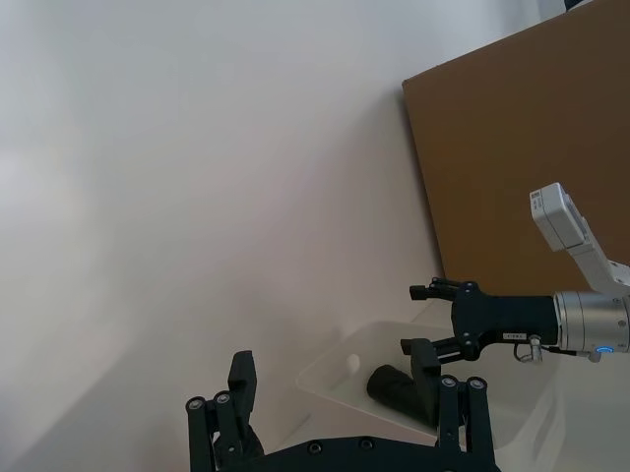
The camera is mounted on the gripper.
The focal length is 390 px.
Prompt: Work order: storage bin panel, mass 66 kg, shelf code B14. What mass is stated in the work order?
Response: 66 kg

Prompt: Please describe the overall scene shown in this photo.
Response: The photo shows a pale surface with a large brown panel at the upper right and a whitish translucent container near the bottom that holds a dark cylindrical object. A black gripper is visible at the bottom edge, and a second robot arm with a black gripper and a silver section reaches in from the right.

Prompt: How do the brown board seen at 532,147 and the black roll seen at 394,386 compare, which is closer to the camera?
Response: the black roll

Prompt: how far is it the black roll seen at 394,386 to the point at 573,200
Response: 46.0 cm

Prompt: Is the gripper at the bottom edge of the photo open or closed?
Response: The gripper is open.

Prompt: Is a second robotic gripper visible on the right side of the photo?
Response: Yes, it is.

